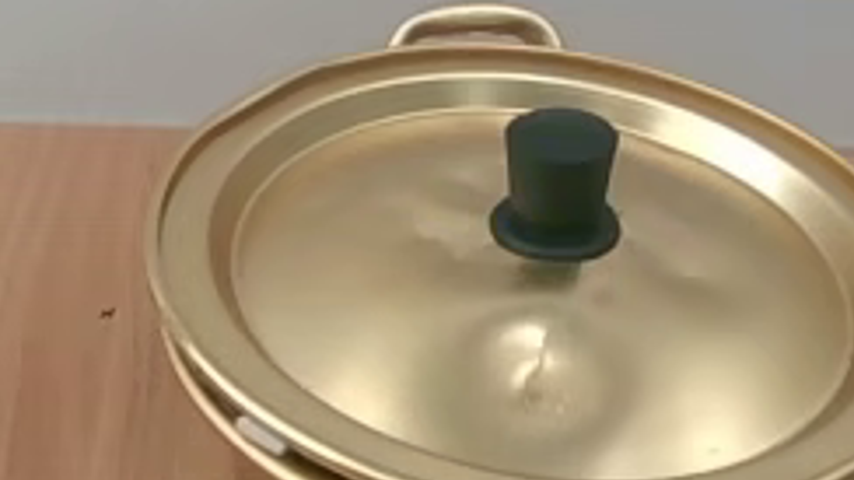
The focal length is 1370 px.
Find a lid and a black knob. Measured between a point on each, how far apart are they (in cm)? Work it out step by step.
Lid: pixel (540, 289), depth ≈ 27.8 cm
Black knob: pixel (554, 218), depth ≈ 28.2 cm
Difference in the image plane ≈ 1.5 cm
Depth difference = 28.2 − 27.8 = 0.4 cm
Distance = √(difference in the image plane² + depth difference²) = √(1.5² + 0.4²) = 1.6 cm
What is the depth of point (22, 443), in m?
0.342
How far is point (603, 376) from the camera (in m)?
0.261
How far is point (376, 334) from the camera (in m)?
0.270
